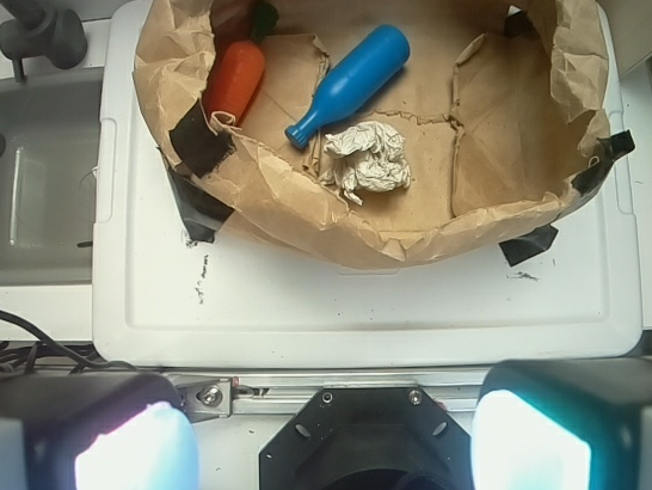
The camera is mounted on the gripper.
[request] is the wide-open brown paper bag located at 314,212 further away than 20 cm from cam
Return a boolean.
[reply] False
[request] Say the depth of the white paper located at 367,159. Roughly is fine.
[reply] Roughly 26 cm
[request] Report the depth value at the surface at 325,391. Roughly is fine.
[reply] Roughly 27 cm
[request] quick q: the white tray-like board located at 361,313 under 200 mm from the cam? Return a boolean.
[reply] False
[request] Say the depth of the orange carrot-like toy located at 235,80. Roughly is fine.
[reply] Roughly 28 cm
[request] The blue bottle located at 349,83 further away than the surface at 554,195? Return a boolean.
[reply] True
